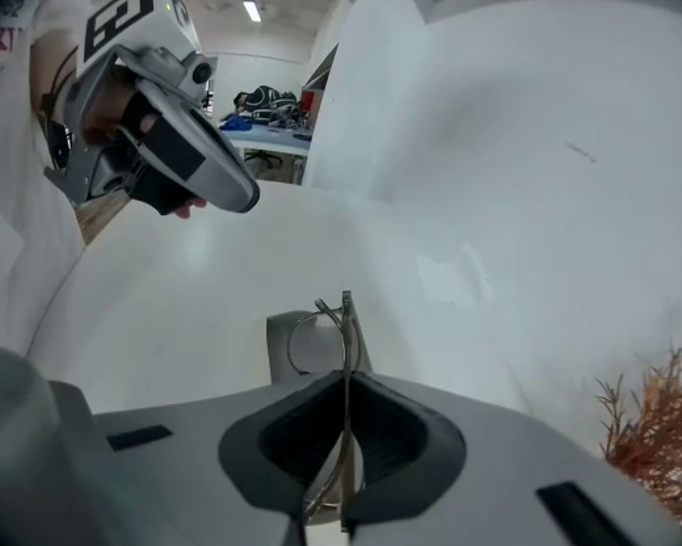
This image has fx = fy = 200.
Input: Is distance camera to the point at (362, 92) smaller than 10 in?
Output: No
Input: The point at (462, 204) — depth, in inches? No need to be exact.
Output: That's 12 in.
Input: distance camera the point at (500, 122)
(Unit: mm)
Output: About 220 mm.
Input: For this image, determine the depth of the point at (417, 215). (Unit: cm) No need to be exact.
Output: Looks like 43 cm.
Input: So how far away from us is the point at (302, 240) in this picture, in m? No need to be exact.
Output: It's 0.31 m away.
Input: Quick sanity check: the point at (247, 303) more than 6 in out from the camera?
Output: Yes
